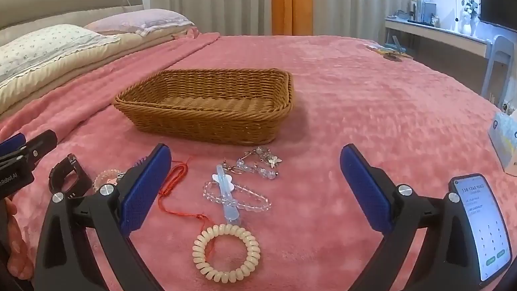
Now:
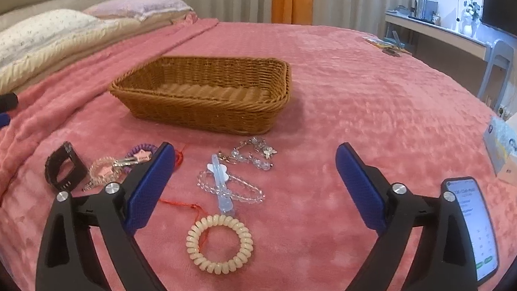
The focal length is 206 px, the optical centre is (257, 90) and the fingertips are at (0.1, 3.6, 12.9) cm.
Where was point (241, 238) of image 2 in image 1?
[248, 246]
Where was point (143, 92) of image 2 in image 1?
[147, 105]
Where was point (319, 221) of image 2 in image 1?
[326, 227]
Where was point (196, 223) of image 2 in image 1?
[202, 233]
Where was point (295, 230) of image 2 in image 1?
[303, 237]
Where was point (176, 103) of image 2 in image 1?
[180, 115]
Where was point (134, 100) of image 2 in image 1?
[137, 113]
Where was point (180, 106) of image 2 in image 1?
[184, 119]
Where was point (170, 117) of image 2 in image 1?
[175, 129]
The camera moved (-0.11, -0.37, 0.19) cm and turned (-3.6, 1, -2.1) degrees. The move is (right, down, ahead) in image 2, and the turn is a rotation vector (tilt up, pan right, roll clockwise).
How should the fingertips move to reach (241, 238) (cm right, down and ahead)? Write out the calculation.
Same point in image 1: (248, 246)
Lens distortion: too large to triangulate
Estimated depth ≈ 13.7 cm
Right of the camera ≈ -1.3 cm
Down from the camera ≈ 12.1 cm
Offset = (right, down, depth) - fingertips = (-1.3, 12.1, 13.7) - (0.1, 3.6, 12.9) = (-1.4, 8.5, 0.8) cm
Is that point where the fingertips would close? no
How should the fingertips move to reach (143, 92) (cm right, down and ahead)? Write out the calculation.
Same point in image 1: (147, 105)
Lens distortion: too large to triangulate
Estimated depth ≈ 25.7 cm
Right of the camera ≈ -15.9 cm
Down from the camera ≈ 0.3 cm
Offset = (right, down, depth) - fingertips = (-15.9, 0.3, 25.7) - (0.1, 3.6, 12.9) = (-16.0, -3.3, 12.8) cm
Is that point where the fingertips would close? no
